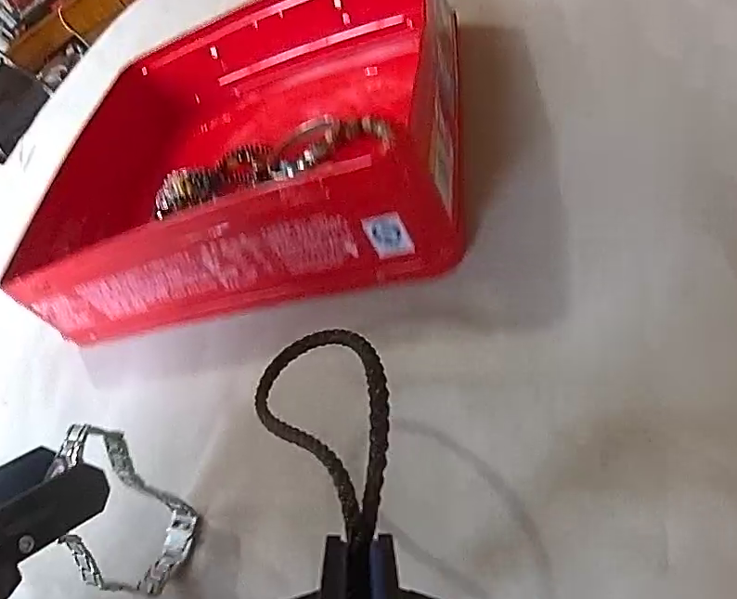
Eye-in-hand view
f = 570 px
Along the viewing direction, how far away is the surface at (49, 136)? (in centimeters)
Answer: 61.2 centimeters.
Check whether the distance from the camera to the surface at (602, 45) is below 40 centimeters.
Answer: Yes.
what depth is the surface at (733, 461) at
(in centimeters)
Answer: 15.0 centimeters.
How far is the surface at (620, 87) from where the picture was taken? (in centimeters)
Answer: 27.0 centimeters.
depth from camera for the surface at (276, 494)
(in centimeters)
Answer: 20.8 centimeters.
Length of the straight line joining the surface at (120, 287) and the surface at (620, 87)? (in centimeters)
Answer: 27.6 centimeters.
